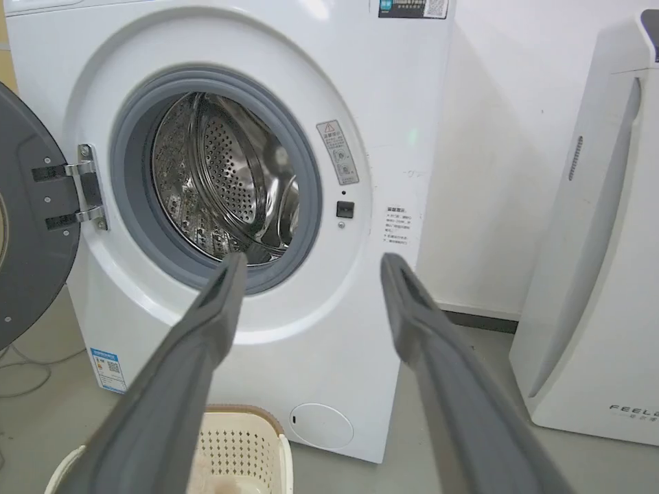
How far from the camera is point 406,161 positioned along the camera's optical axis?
39.0cm

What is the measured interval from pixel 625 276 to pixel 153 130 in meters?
0.770

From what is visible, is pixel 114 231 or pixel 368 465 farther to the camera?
pixel 368 465

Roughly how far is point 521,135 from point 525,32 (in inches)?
8.48

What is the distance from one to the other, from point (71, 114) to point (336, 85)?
0.399m

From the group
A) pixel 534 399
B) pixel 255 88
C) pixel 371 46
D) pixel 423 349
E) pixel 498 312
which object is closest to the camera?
pixel 423 349

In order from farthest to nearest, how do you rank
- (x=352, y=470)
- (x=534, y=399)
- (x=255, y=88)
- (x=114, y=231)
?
1. (x=534, y=399)
2. (x=352, y=470)
3. (x=114, y=231)
4. (x=255, y=88)

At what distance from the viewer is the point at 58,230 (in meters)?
0.478

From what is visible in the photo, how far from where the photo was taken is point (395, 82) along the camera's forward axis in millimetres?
362

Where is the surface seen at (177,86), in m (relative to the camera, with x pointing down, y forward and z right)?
(-0.211, 0.428, -0.199)

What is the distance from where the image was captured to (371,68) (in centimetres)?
36.1

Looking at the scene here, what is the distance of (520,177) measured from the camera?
0.842 m

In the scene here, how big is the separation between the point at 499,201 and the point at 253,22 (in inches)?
28.64

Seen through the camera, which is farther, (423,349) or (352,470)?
(352,470)

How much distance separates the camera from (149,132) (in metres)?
0.502

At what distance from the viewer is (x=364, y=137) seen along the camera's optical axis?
38.9 centimetres

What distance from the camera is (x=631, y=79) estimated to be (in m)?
0.481

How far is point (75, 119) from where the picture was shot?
0.475 meters

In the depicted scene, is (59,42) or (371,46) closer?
(371,46)

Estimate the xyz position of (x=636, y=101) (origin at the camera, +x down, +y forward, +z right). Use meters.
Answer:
(-0.205, 0.484, 0.433)

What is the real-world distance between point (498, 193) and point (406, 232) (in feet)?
1.848

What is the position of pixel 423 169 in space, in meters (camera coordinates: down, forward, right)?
(-0.088, 0.390, 0.106)

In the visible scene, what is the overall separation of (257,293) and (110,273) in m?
0.268
